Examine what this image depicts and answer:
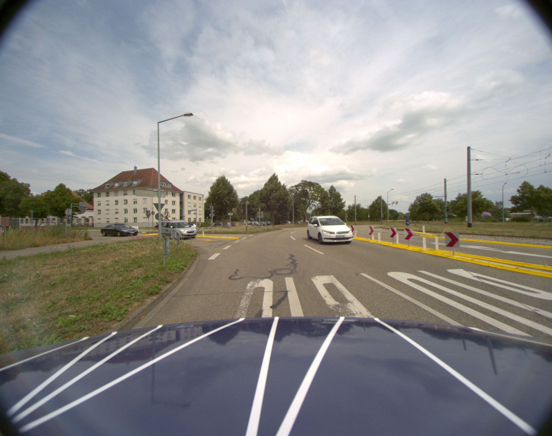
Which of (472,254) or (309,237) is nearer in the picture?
(472,254)

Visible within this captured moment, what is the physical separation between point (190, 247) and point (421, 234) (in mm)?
15462

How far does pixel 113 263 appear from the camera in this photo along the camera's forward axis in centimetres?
740

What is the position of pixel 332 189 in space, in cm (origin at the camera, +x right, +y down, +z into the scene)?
(1561, -867, 5447)

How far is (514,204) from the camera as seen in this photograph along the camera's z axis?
49.2 m

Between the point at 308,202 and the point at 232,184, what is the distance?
23362 millimetres

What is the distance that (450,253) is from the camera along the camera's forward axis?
22.9 feet

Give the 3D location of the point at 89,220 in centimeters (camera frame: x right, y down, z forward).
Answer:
(-5994, 6, 6204)

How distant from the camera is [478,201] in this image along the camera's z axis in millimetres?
50627

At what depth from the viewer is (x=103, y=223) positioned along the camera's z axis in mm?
60430

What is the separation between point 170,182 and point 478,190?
8896 centimetres

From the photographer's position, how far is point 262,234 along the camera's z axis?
21820mm

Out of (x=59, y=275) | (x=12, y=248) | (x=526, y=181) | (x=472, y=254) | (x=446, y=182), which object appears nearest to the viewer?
(x=59, y=275)

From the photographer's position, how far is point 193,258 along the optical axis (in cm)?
811

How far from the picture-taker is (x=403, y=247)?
9.04 meters

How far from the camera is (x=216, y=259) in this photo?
847 cm

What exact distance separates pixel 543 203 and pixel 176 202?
97222 millimetres

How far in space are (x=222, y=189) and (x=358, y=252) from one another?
37.2 m

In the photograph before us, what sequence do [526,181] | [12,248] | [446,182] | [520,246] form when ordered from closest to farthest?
[520,246] < [12,248] < [446,182] < [526,181]

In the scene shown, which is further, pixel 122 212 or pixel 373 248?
pixel 122 212

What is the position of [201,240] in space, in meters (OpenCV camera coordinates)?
(-6.72, 1.80, 17.30)

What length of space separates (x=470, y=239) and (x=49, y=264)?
19586mm

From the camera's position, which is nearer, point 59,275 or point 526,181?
point 59,275
